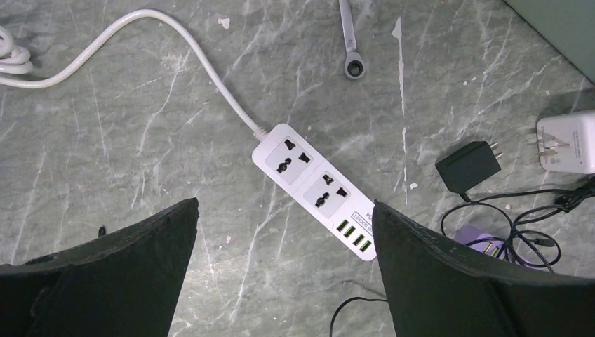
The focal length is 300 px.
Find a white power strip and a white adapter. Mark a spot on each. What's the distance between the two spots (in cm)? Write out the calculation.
White power strip: at (316, 186), depth ≈ 29.0 cm
White adapter: at (568, 140), depth ≈ 29.0 cm
Gap in the image plane ≈ 24.9 cm
Depth gap = 29.0 - 29.0 = 0.0 cm
Straight-line distance = √(gap in the image plane² + depth gap²) = √(24.9² + 0.0²) = 24.9 cm
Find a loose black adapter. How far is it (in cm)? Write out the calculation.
Location: (468, 165)
Edge pixels: (457, 150), (479, 183)
Apparent size = √((479 - 457)² + (183 - 150)²) = 40 px
Real size ≈ 3.9 cm
Depth = focal length · real size / apparent size = 300 · 3.9 / 40 = 29.2 cm
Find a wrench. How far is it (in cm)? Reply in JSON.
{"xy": [351, 42], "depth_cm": 30.5}
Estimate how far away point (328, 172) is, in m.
0.290
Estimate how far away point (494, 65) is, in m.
0.320
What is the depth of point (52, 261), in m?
0.075
